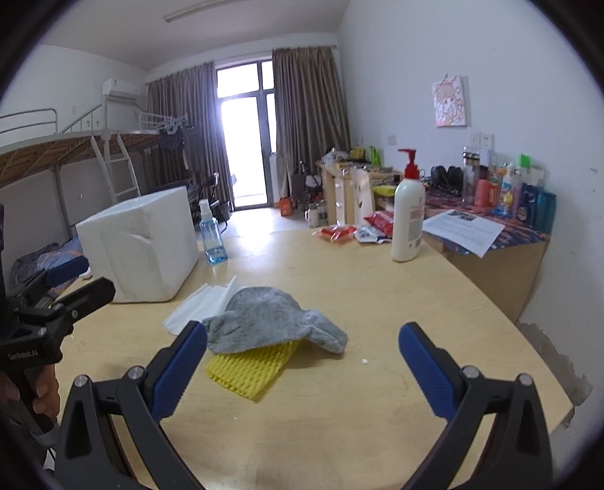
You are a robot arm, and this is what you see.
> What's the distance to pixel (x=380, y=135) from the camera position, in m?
2.03 m.
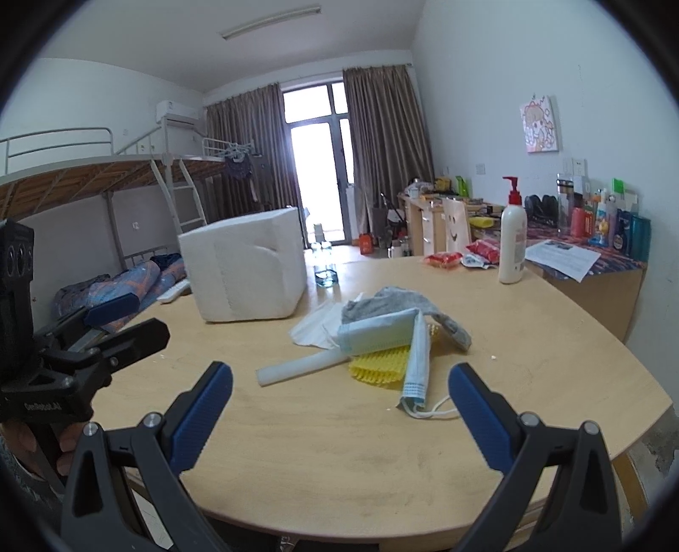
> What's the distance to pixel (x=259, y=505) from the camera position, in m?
0.14 m.
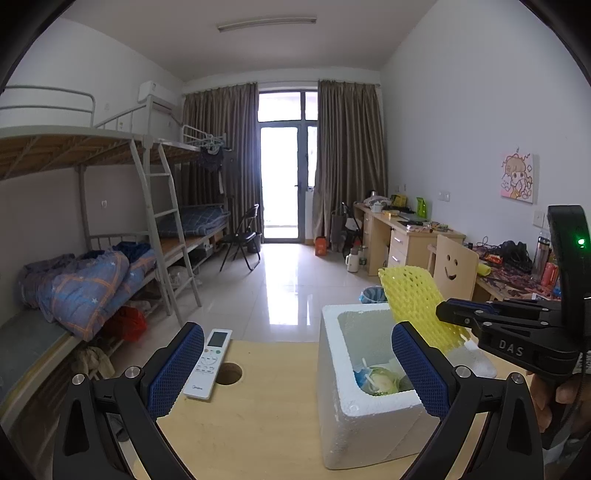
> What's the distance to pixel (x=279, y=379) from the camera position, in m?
0.36 m.
